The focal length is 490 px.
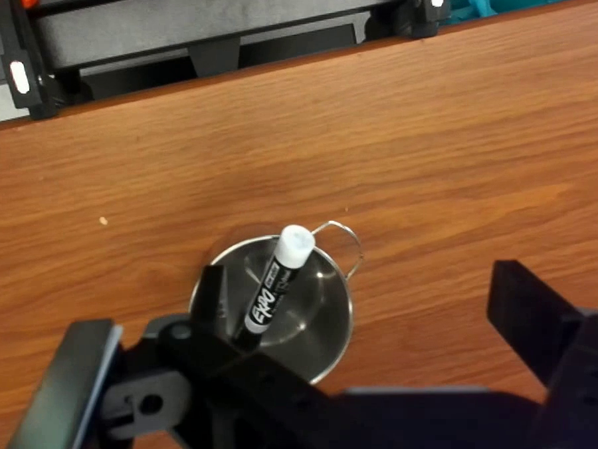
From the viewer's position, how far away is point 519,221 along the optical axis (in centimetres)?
35.6

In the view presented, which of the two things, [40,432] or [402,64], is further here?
[402,64]

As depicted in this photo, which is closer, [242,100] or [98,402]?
[98,402]

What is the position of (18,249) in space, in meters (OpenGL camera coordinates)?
(-0.181, -0.016, -0.307)

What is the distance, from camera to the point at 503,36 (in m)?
0.332

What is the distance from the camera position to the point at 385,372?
360 mm

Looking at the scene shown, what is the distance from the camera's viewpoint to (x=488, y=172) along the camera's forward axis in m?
0.347

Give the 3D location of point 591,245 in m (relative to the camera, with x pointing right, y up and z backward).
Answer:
(0.211, -0.015, -0.365)

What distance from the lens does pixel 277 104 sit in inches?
12.49

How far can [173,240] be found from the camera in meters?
0.321

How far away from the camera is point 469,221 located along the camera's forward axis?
0.351m

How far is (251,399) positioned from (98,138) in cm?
26.4

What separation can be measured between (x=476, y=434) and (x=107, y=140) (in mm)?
282

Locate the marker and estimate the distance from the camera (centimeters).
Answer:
(270, 291), 27.3 centimeters

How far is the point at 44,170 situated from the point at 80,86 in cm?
8.3

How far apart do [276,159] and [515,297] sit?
206 millimetres

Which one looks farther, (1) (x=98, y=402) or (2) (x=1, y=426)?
(2) (x=1, y=426)

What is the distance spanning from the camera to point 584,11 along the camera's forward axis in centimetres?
33.8
